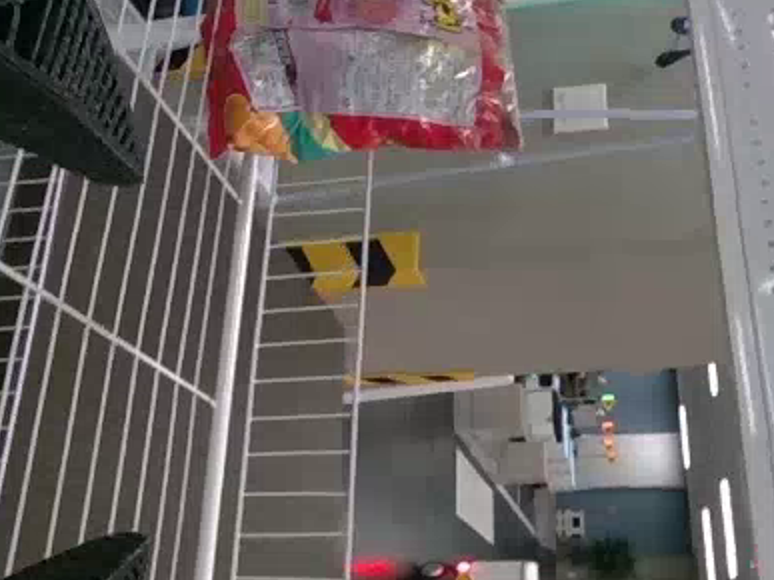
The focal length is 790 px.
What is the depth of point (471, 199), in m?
1.749
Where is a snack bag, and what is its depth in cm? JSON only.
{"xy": [325, 65], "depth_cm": 54.1}
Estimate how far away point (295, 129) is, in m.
0.553
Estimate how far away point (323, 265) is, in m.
1.794
